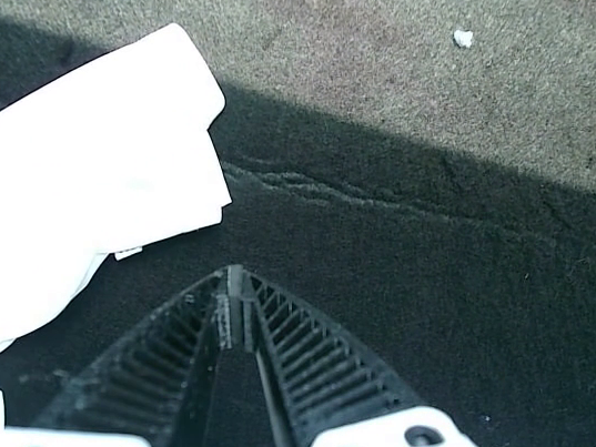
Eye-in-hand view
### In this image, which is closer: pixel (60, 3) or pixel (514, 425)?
pixel (60, 3)

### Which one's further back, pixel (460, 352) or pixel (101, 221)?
pixel (460, 352)

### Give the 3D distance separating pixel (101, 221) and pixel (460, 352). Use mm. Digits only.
206

